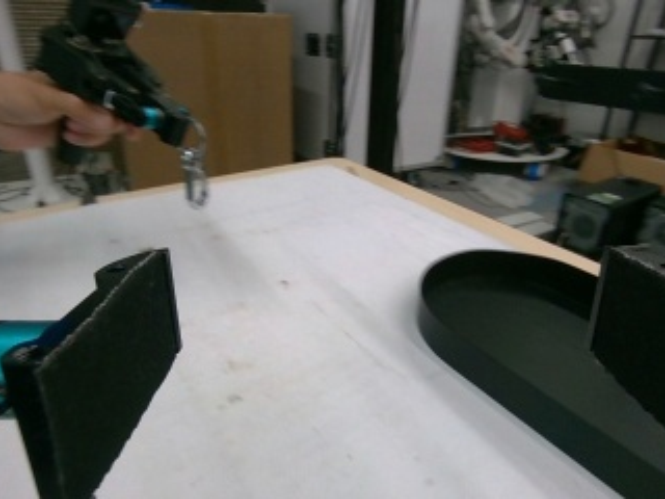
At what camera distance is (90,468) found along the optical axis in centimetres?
6.2

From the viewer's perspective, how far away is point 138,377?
0.247ft

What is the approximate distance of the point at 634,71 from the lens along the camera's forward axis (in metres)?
0.284

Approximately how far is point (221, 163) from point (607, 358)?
2223 mm

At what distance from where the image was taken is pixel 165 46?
1.860m

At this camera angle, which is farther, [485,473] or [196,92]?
[196,92]

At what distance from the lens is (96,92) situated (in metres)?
0.344

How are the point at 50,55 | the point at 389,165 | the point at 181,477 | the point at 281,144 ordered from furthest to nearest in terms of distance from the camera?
the point at 281,144 → the point at 389,165 → the point at 50,55 → the point at 181,477

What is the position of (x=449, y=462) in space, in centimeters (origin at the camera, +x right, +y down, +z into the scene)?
(6.5, 11.7, 24.7)

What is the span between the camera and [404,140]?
2627mm

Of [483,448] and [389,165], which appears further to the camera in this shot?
[389,165]

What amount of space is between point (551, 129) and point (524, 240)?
320.2cm

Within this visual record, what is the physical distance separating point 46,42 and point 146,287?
34.7 centimetres

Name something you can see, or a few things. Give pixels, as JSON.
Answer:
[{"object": "clasp", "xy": [196, 179]}]

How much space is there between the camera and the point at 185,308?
379mm

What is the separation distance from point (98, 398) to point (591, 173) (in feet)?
9.167

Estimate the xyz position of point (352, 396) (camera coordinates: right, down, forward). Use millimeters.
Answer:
(13, 94, 290)

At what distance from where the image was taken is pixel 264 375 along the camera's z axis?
0.306 m
